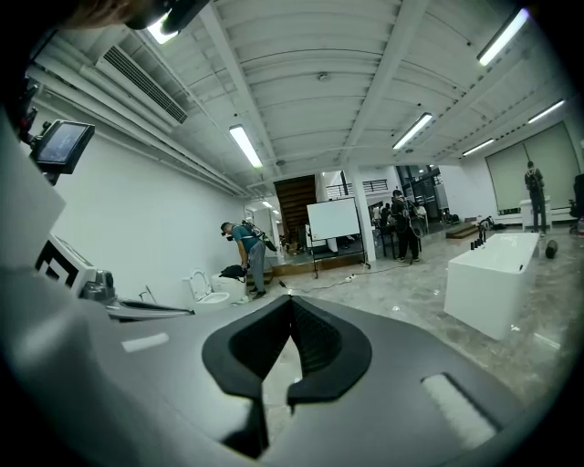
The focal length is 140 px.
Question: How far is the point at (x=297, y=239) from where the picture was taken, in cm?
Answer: around 561.3 cm

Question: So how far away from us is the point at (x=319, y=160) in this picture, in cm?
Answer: around 332.6 cm

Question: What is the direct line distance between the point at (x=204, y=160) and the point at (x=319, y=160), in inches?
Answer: around 105.8 in

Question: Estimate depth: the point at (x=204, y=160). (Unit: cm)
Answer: around 236.8 cm

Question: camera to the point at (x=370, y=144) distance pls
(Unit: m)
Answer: around 2.738 m

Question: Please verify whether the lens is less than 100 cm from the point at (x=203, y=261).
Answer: no

